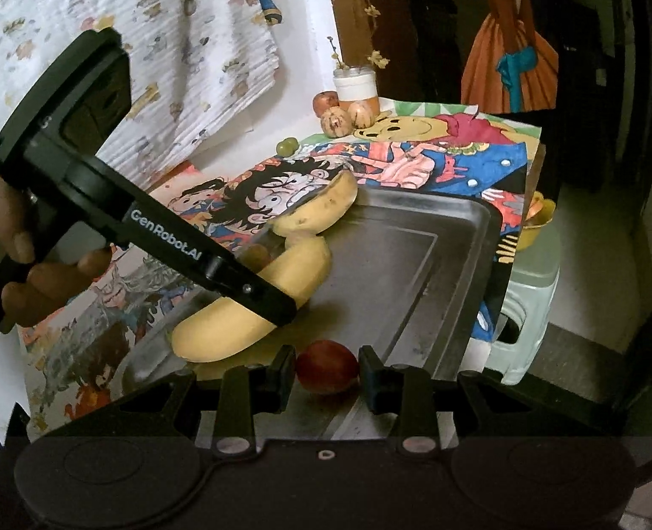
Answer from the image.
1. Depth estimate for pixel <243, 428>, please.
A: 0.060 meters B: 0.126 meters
A: 0.060 meters
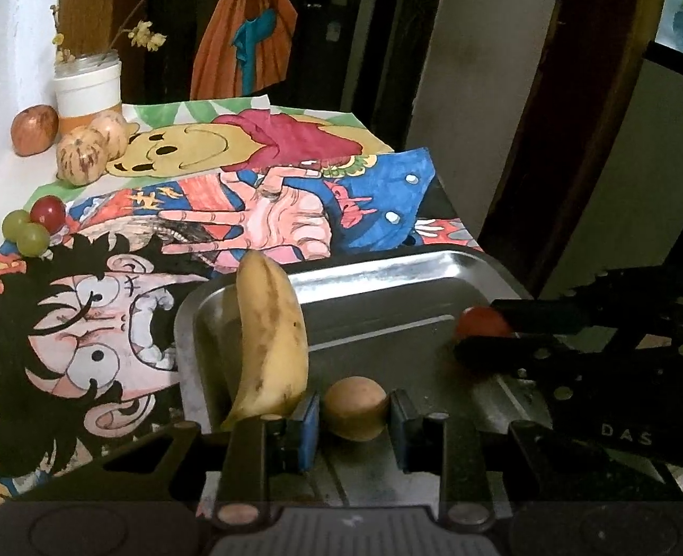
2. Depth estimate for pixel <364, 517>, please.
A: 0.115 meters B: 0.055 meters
B: 0.055 meters
